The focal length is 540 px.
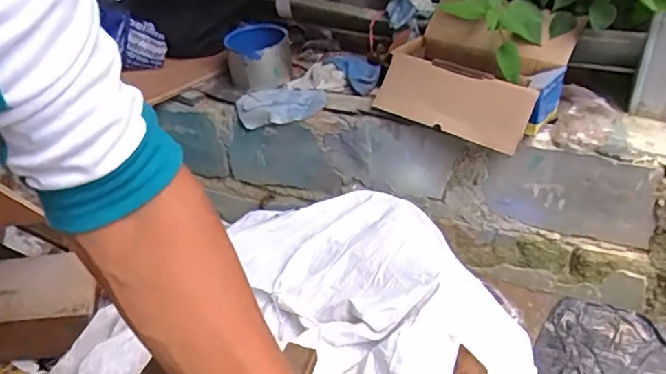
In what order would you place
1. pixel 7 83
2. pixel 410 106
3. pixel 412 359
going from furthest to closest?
pixel 410 106 > pixel 412 359 > pixel 7 83

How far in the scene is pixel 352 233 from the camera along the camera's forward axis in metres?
1.15

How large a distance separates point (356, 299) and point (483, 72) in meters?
0.51

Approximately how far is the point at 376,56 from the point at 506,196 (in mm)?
480

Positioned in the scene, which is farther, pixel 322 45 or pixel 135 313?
pixel 322 45

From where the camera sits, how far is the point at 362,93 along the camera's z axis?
123.7 centimetres

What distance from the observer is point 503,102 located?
1.04 meters

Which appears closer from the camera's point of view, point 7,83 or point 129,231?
point 7,83

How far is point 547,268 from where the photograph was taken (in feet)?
3.94

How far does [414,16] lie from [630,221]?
64.4 centimetres

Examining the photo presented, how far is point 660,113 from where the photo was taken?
1.11 meters

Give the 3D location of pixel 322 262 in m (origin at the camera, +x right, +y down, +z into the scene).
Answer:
(-0.023, 0.161, 1.153)

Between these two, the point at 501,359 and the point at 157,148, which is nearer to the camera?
the point at 157,148

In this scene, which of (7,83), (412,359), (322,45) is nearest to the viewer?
(7,83)

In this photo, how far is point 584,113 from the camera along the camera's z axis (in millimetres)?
1140

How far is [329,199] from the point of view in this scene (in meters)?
1.28

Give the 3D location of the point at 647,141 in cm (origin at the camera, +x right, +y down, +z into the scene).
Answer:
(60.8, -8.9, 105.4)

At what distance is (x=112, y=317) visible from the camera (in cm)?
116.4

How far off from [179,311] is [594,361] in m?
1.03

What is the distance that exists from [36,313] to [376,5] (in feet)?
3.61

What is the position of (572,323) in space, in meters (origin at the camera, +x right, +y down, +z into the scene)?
(0.510, 0.291, 1.161)

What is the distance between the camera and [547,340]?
1135 millimetres

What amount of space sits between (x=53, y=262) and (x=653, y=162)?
130.0cm
